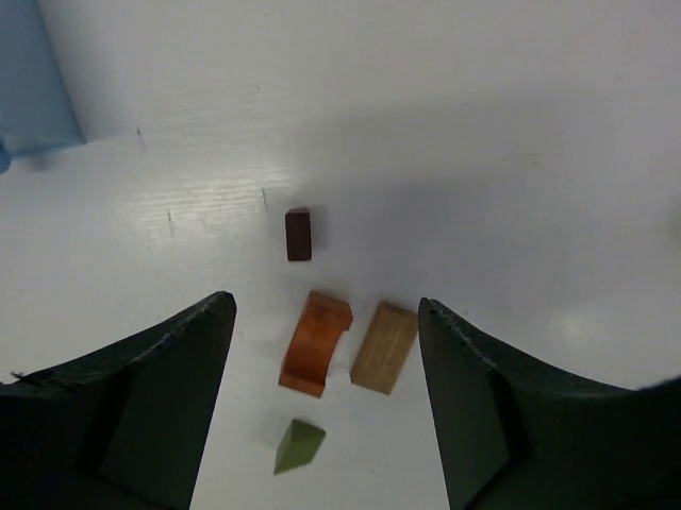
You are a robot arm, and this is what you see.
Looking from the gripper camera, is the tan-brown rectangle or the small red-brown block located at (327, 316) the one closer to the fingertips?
The small red-brown block.
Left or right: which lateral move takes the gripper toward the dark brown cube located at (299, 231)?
Left.
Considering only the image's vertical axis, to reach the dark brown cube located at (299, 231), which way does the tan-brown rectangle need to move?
Up.
